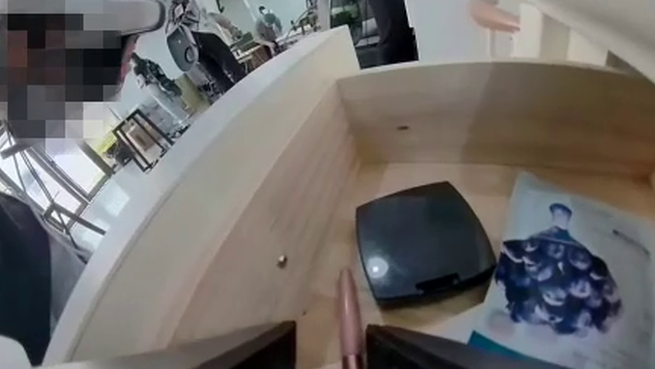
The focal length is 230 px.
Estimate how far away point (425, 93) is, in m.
0.129
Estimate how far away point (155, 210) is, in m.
0.061
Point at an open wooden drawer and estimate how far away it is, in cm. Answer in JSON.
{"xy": [498, 119], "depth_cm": 12.2}
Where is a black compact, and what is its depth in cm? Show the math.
Location: (425, 243)
Edges: (361, 262), (483, 228)
Size in the image = sqrt((483 - 361)^2 + (262 - 228)^2) = 127 px
Real size: about 6.8 cm
Distance = focal length * real size / size in the image = 230 * 6.8 / 127 = 12.3 cm
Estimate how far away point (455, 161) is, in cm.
15.7
